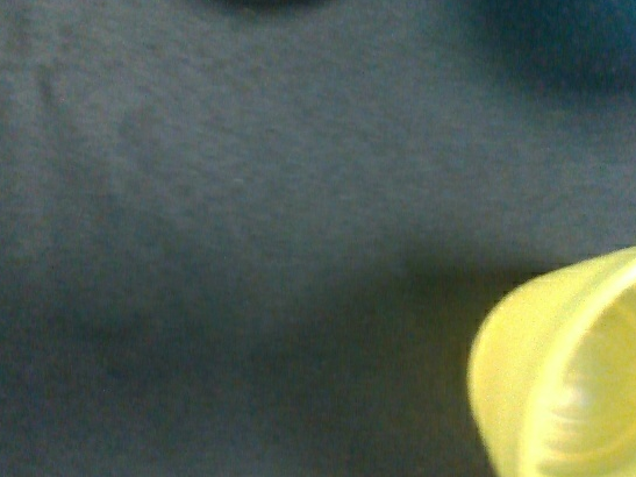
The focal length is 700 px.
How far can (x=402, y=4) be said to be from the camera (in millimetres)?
194

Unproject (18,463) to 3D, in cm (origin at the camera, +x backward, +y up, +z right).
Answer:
(-19.1, -6.1, -8.2)

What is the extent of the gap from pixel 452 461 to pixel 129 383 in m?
0.09

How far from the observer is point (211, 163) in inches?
7.62

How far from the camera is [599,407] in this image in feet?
0.63

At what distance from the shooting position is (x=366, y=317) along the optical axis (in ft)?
0.63

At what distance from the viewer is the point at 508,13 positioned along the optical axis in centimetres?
19.4

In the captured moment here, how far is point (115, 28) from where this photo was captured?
0.19 metres

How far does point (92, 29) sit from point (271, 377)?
0.11 metres

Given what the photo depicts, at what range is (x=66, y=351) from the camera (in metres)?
0.19

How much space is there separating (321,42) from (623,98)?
8.2 cm

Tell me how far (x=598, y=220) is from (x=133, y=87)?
5.15 inches

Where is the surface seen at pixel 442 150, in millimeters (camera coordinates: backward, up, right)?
(-194, 24, 34)

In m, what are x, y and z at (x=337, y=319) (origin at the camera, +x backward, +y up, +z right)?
(-0.193, -0.022, 0.005)

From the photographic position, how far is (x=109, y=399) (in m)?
0.19

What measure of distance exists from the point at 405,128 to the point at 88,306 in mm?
99

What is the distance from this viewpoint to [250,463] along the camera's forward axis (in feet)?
0.63
